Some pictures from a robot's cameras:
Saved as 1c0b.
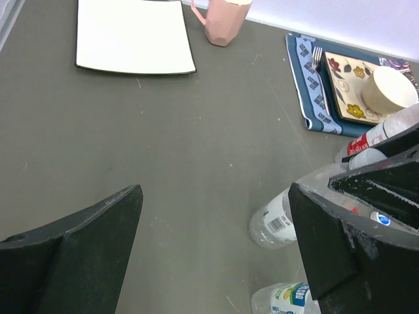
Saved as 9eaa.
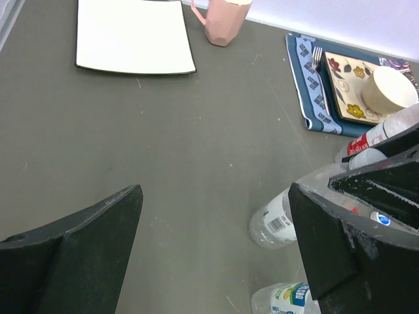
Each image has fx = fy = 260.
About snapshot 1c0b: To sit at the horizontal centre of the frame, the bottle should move left.
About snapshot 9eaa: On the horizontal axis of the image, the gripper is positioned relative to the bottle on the left.
